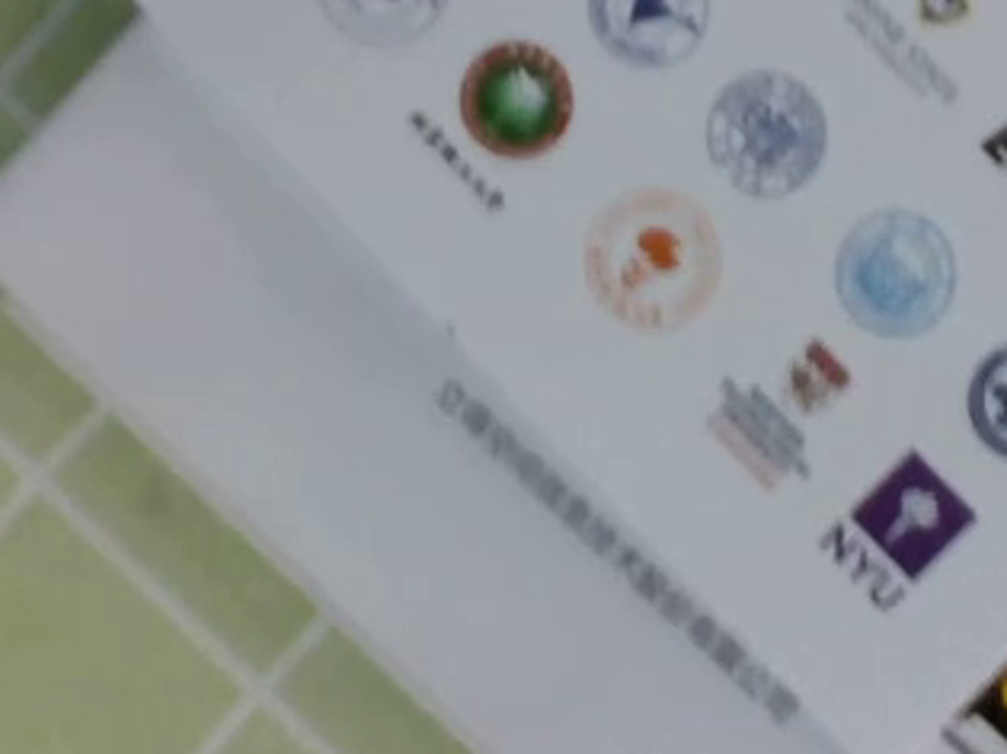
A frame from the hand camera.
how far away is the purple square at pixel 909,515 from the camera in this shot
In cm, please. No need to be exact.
29
